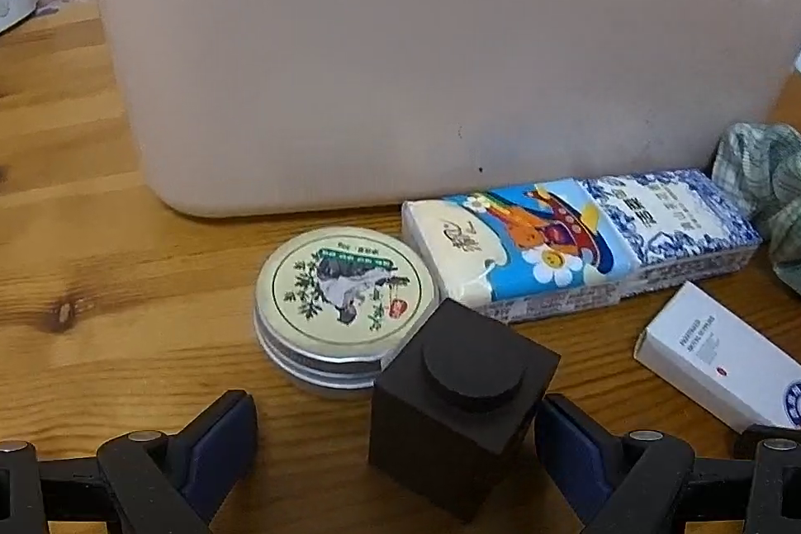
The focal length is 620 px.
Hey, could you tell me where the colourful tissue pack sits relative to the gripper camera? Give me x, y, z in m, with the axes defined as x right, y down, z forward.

(0.041, -0.002, 0.189)

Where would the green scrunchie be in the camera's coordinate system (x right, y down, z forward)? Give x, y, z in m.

(0.142, -0.034, 0.204)

